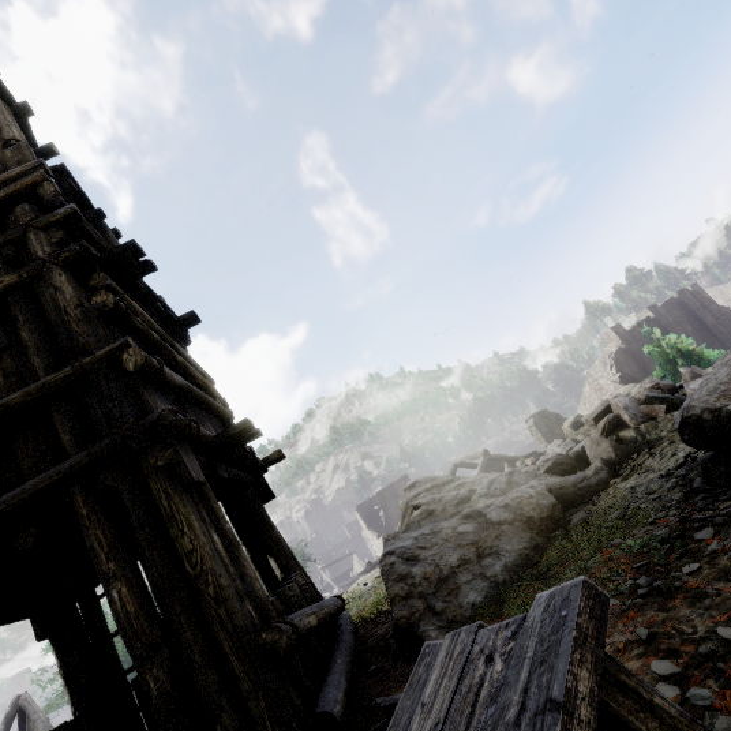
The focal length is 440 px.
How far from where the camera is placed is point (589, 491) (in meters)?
5.92

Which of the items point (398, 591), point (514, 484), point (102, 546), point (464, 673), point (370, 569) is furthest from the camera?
point (370, 569)

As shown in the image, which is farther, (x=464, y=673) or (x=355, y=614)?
(x=355, y=614)

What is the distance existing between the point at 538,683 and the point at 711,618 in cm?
177

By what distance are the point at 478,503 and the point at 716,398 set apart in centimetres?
325

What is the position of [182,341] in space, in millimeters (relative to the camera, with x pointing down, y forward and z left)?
(-414, 7798, 3343)

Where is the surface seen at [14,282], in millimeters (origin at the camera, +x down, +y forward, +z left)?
(-832, 4327, 3589)

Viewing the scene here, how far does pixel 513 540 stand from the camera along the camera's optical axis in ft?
16.1

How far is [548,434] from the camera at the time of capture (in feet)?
96.8

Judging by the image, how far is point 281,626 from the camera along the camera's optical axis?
10.8 feet

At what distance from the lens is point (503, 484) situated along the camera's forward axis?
6440 mm

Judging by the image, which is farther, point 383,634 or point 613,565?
point 383,634

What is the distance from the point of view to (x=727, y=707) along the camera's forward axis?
171cm

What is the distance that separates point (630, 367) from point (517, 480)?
117ft

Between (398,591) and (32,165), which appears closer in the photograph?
(398,591)

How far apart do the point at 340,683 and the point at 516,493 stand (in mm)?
3123

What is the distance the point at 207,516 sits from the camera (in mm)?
3988

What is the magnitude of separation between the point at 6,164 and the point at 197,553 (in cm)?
542

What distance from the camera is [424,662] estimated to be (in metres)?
2.22

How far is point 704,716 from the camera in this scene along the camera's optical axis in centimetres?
173

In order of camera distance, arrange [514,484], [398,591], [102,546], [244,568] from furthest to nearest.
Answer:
[514,484], [398,591], [244,568], [102,546]

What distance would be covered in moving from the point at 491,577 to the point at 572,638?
3706mm

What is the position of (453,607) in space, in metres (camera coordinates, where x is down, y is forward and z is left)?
(2.38, 4.22, -0.85)
